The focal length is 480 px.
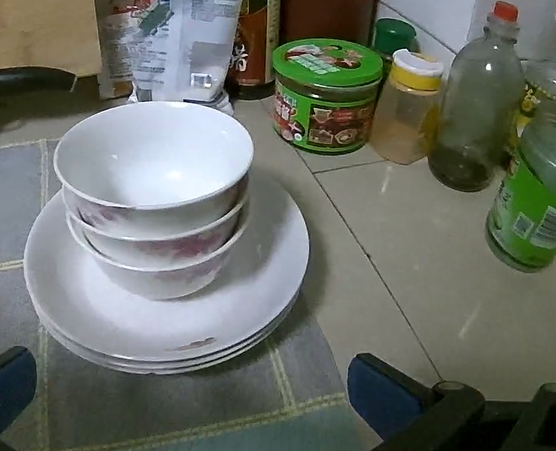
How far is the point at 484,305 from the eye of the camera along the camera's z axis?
1.085 feet

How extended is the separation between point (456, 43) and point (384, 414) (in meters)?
0.39

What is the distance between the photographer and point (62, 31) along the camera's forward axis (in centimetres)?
40.7

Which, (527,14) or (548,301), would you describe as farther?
(527,14)

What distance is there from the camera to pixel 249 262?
12.36 inches

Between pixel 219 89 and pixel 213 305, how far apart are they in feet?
0.84

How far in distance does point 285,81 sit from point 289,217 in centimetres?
15.5

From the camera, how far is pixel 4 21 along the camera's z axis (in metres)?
0.38

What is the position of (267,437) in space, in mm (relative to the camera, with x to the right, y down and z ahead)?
(-3, 116, 249)

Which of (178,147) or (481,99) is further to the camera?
(481,99)

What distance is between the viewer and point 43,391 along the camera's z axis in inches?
9.87

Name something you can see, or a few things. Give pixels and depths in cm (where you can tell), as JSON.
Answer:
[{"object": "bowls", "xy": [153, 192]}, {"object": "plates", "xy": [263, 281], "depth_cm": 29.8}, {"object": "jars", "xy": [326, 95], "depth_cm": 40.3}]

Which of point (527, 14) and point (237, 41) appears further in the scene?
point (237, 41)

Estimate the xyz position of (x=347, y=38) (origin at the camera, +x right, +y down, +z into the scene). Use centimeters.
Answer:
(8.1, -20.1, 49.5)

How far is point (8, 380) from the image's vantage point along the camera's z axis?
0.10 m

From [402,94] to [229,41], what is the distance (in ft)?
0.56

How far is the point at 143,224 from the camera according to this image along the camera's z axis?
0.723ft

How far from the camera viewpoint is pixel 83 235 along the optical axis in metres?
0.24
